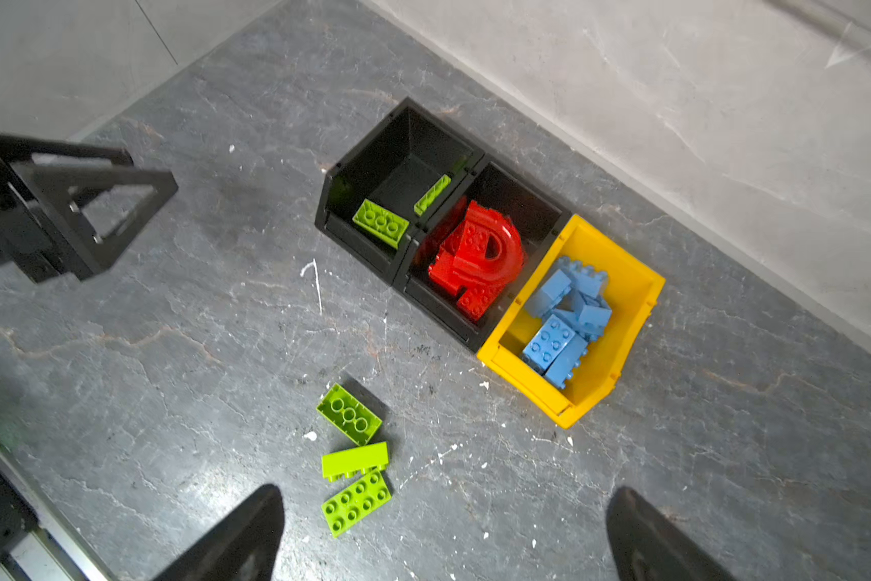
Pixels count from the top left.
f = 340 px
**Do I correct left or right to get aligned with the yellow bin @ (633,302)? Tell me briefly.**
Measured against the claw, the yellow bin @ (633,302) lies right.

